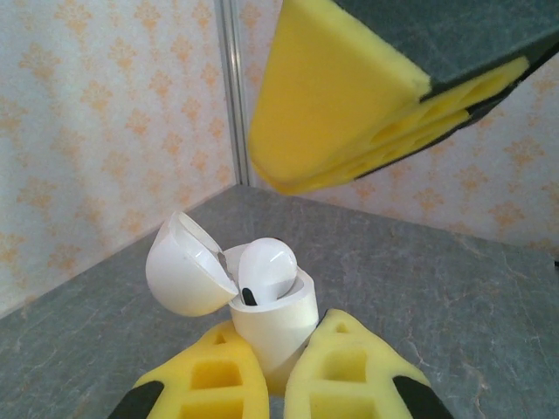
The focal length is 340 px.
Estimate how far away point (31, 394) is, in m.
0.41
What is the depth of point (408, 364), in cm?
6.4
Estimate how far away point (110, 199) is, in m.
0.66
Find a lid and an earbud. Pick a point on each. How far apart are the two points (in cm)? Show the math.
Lid: at (189, 281), depth ≈ 7.0 cm
Earbud: at (268, 262), depth ≈ 8.2 cm
Difference in the image plane ≈ 1.6 cm
Depth difference = 8.2 - 7.0 = 1.2 cm
Total distance = sqrt(difference in the image plane^2 + depth difference^2) = sqrt(1.6^2 + 1.2^2) = 2.0 cm
